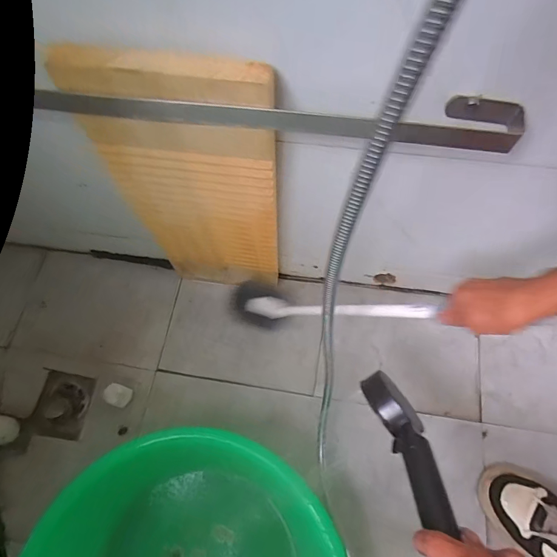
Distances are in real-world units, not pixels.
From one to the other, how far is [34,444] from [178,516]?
296mm

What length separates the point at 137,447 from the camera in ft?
1.805

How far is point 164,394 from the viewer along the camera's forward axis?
71.7 cm

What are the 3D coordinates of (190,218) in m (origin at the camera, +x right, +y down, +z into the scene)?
(-0.128, -0.086, 0.552)

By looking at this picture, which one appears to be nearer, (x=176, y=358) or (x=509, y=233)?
(x=509, y=233)

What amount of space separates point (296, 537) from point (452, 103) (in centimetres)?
64.4

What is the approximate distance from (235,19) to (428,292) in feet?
2.151

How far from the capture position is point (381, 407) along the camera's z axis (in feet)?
1.455

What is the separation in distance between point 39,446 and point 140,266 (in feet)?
1.229

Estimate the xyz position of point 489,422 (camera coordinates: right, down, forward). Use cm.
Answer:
(37.5, 25.5, 67.7)

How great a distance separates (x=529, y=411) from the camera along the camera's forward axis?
676 mm

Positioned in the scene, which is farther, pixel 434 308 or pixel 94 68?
pixel 434 308

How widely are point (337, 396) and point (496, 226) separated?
398 millimetres

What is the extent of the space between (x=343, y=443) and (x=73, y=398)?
514mm

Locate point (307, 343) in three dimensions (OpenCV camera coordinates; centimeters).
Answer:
(5.1, 11.5, 67.9)

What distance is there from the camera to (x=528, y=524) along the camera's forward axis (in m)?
0.576

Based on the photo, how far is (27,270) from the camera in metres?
0.795

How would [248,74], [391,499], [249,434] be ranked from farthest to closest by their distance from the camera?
[249,434] > [391,499] > [248,74]

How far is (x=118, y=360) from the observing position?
741mm

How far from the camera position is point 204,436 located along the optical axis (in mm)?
554

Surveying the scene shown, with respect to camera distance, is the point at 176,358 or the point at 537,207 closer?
the point at 537,207

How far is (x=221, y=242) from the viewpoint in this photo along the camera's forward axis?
0.613 metres

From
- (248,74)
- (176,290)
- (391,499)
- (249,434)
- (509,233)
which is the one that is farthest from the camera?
(176,290)
